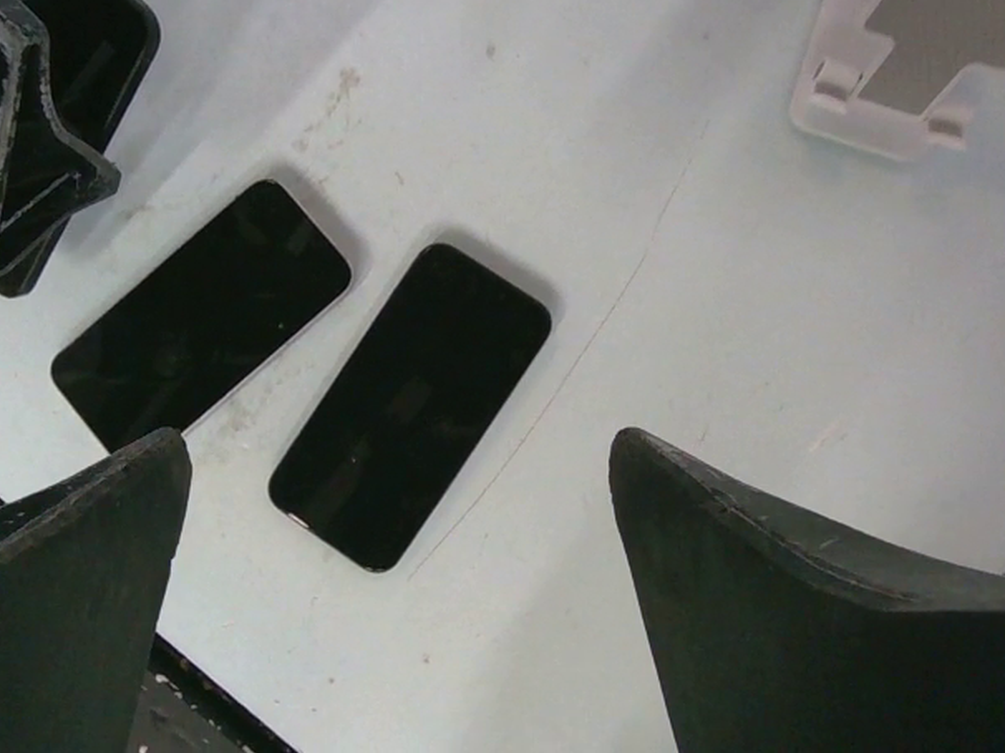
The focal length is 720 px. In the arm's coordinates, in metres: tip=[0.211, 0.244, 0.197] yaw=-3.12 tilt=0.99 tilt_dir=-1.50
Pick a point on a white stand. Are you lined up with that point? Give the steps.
White stand: pixel (924, 45)
Going straight down, the gripper lands at: (429, 441)
Offset right in the picture ≈ 0.205 m
Offset up in the picture ≈ 0.160 m
Picture right, in the arm's axes = (cos(yaw), sin(yaw)) = (cos(-3.12), sin(-3.12)) = (-1.000, -0.022)
Picture up, in the arm's axes = (-sin(yaw), cos(yaw)) = (0.022, -1.000)
Move = offset right × picture right + offset up × picture up = 0.205 × (-1.000, -0.022) + 0.160 × (0.022, -1.000) = (-0.201, -0.165) m
Target = tip + move = (0.211, 0.244) + (-0.201, -0.165) = (0.010, 0.079) m
Distance to move = √((-0.201)² + (-0.165)²) = 0.260 m
Lined up (within 0.02 m)? 0.260 ≥ 0.02, so no
